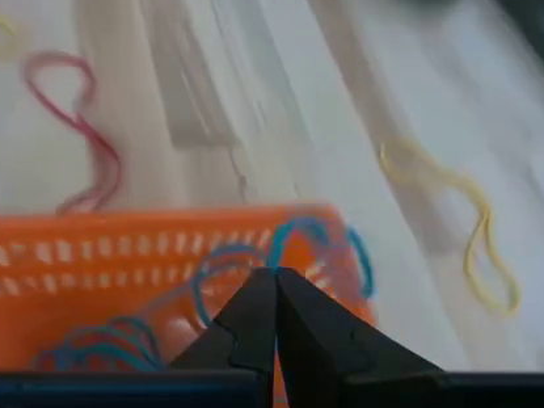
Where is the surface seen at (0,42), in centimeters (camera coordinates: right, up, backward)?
(-15.2, 9.1, -22.5)

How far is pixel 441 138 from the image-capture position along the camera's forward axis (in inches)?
12.37

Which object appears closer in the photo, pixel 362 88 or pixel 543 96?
pixel 362 88

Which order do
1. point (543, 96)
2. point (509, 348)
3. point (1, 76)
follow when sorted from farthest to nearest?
point (543, 96)
point (509, 348)
point (1, 76)

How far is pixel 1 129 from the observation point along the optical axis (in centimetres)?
20.2

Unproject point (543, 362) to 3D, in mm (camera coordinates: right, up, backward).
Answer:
(152, -89, -250)

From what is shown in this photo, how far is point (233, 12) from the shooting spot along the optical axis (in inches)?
11.99

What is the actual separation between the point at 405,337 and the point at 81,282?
16.3 centimetres

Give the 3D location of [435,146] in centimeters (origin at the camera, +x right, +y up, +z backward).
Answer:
(11.4, 4.0, -30.8)

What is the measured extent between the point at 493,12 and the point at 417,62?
0.149m

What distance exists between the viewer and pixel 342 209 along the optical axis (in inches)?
9.94

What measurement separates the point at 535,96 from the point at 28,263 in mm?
409

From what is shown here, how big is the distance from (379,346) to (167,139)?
0.191 meters

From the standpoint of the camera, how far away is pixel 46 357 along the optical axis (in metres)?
0.160

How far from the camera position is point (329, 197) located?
254mm

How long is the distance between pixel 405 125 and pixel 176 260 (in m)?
0.203

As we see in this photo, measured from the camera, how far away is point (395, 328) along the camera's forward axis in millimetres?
227

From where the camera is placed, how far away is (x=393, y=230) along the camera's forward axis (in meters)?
0.258

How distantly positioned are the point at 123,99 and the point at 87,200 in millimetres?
68

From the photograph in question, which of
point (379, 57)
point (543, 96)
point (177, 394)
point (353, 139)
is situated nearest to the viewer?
point (177, 394)

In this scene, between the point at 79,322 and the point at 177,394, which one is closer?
the point at 177,394

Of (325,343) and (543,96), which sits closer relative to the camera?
(325,343)

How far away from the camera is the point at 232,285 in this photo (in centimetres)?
19.6
